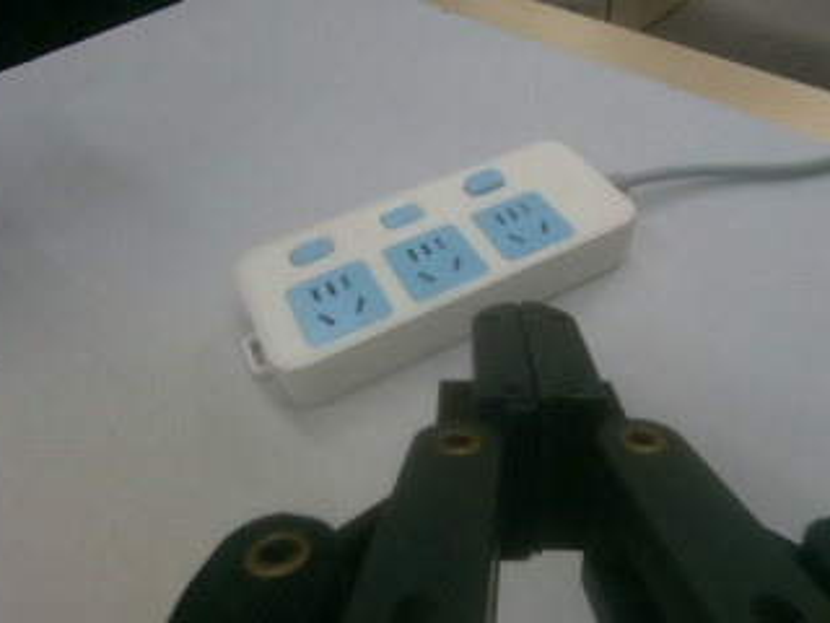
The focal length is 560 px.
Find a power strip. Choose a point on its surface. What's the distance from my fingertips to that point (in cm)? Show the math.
Where the fingertips would meet: at (512, 354), depth ≈ 11.2 cm
Power strip: at (367, 289), depth ≈ 21.9 cm
Forward = object depth − fingertip depth = 21.9 − 11.2 = 10.7 cm
Right of the fingertips ≈ -4.8 cm
Down from the fingertips ≈ -1.7 cm
Distance = √(forward² + right² + down²) = √(10.7² + (-4.8)² + (-1.7)²) = 11.8 cm
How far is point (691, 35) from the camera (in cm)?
181.0
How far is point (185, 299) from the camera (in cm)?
26.1
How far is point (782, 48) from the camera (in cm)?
174.0
